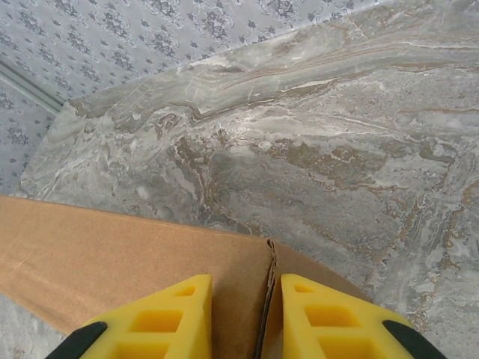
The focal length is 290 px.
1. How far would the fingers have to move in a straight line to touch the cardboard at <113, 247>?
3 inches
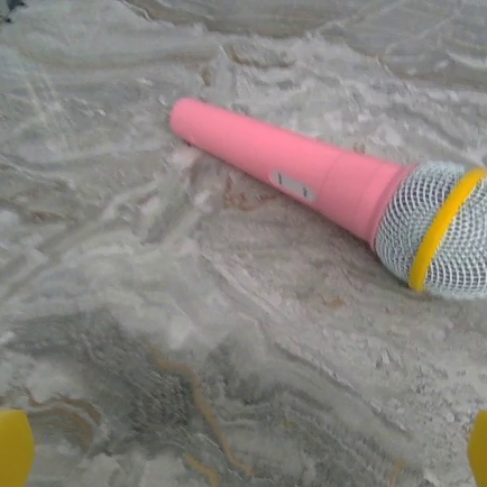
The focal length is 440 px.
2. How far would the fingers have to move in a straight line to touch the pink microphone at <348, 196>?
5 inches
